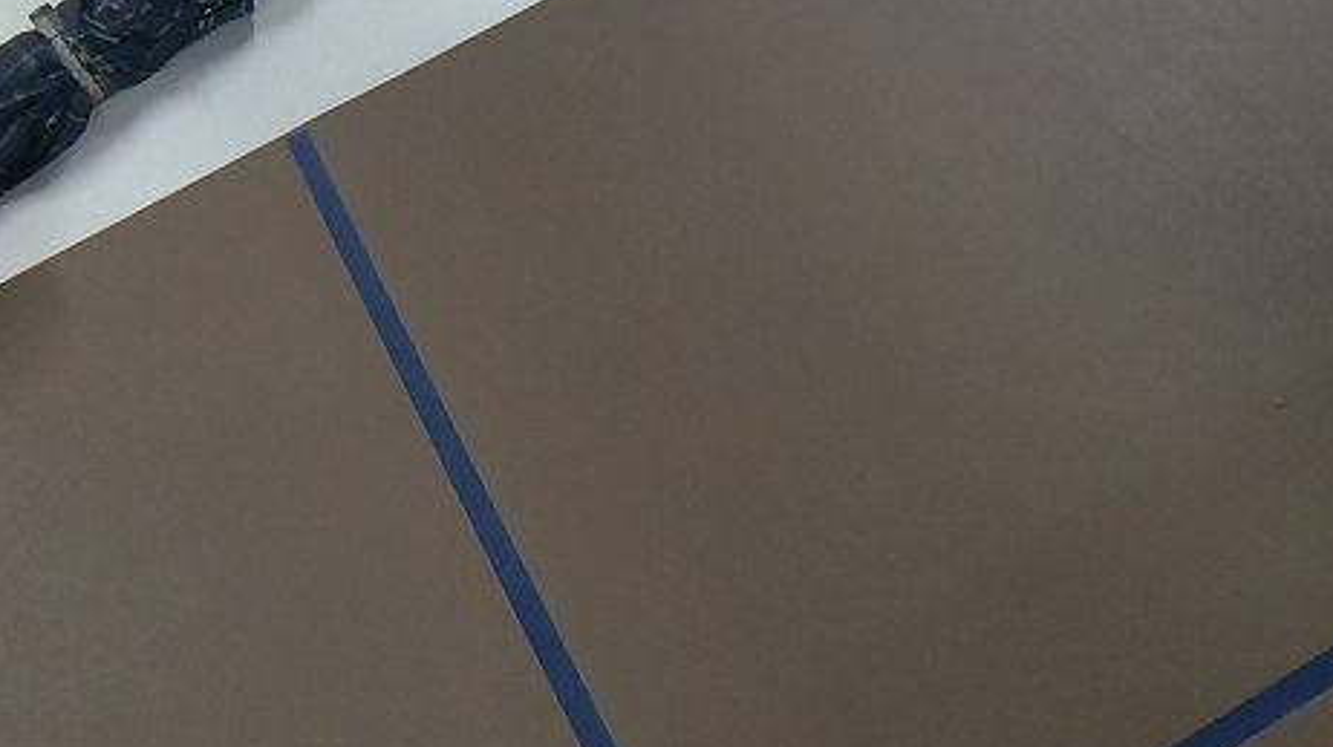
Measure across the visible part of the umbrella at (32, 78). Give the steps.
Real size ≈ 5.7 cm
Edge pixels: (7, 44), (76, 136)
Size in the image = √((76 − 7)² + (136 − 44)²) = 115 px
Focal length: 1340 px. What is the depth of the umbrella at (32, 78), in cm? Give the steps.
Distance = focal length × real size / size in the image = 1340 × 5.7 / 115 = 66.4 cm
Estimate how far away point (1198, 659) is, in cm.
42.7
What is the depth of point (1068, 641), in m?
0.435
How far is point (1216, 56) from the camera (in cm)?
52.5
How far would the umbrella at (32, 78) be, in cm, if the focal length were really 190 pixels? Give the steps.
Distance = focal length × real size / size in the image = 190 × 5.7 / 115 = 9.4 cm
